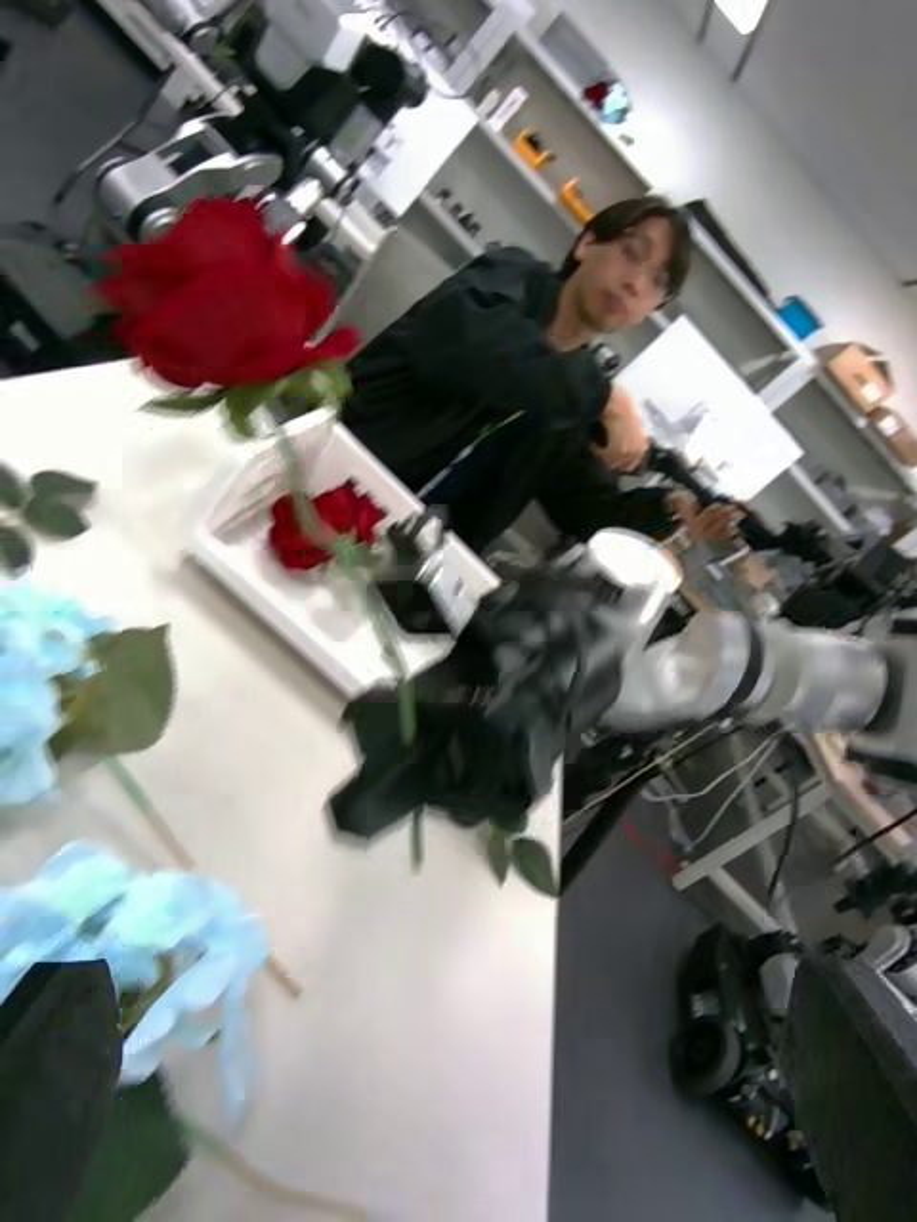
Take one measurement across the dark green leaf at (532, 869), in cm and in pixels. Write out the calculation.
Physical span ~ 5.3 cm
Edges: (525, 838), (538, 890)
Span in the image = sqrt((538 - 525)**2 + (890 - 838)**2) = 54 px
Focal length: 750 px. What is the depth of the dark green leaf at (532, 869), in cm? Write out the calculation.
Distance from the camera = focal length * physical span / span in the image = 750 * 5.3 / 54 = 73.6 cm
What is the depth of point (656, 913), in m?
2.607
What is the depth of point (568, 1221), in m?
1.503
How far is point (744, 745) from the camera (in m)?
4.303
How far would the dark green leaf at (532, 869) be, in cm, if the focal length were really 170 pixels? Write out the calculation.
Distance from the camera = focal length * physical span / span in the image = 170 * 5.3 / 54 = 16.7 cm
